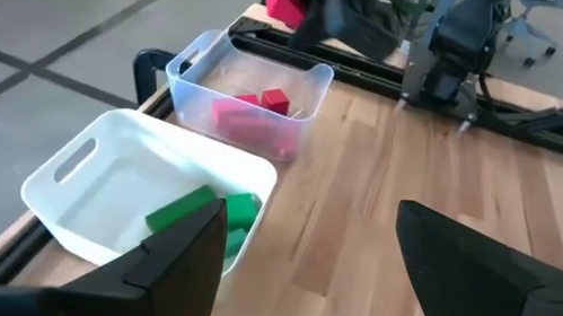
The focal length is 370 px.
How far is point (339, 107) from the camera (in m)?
0.578
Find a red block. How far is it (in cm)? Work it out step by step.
Location: (274, 99)
Opposite edges: (262, 95), (288, 105)
Span in pixels = √((288 − 262)² + (105 − 95)²) = 28 px
Real span ≈ 4.0 cm
Depth = focal length × real span ÷ span in pixels = 370 × 4.0 ÷ 28 = 52.9 cm
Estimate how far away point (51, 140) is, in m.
1.572
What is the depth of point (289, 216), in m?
0.423
